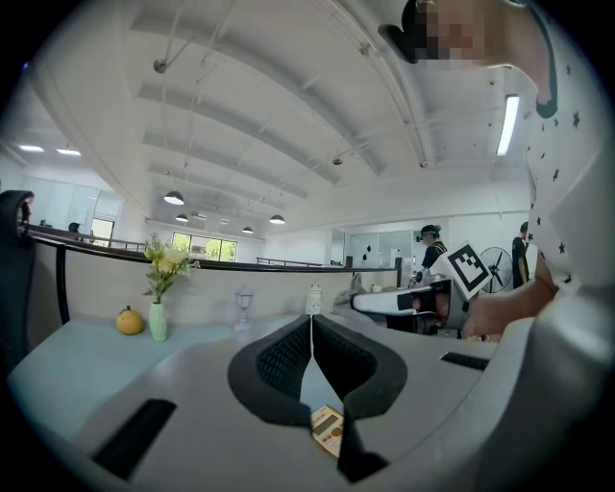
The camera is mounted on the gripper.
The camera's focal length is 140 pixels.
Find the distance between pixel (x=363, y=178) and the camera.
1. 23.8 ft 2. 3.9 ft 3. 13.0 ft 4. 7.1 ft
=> 3.
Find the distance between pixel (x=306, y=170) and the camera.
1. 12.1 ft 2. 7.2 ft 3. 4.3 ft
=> 1.
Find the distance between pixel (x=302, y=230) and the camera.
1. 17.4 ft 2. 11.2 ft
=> 1.
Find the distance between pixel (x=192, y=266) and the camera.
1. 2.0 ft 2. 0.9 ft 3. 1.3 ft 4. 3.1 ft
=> 3.
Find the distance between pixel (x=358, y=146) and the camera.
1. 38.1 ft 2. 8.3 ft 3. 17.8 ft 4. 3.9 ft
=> 2.
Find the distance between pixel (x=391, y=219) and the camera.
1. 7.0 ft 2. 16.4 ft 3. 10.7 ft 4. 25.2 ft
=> 3.
